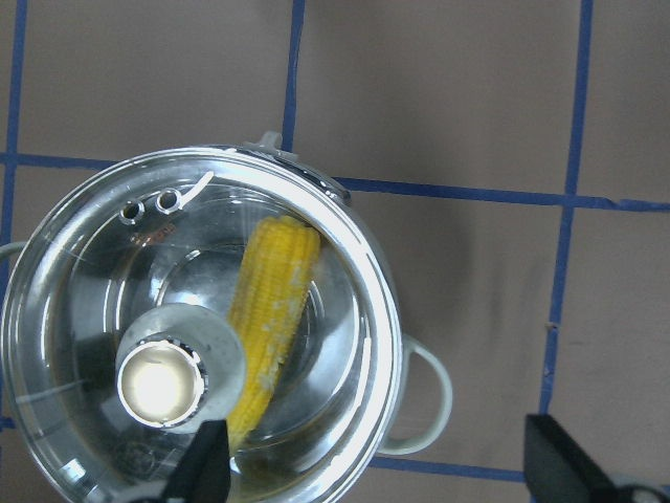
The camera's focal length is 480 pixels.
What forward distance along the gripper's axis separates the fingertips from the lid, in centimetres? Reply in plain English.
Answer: It's 19.7 cm.
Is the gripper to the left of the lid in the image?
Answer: Nope.
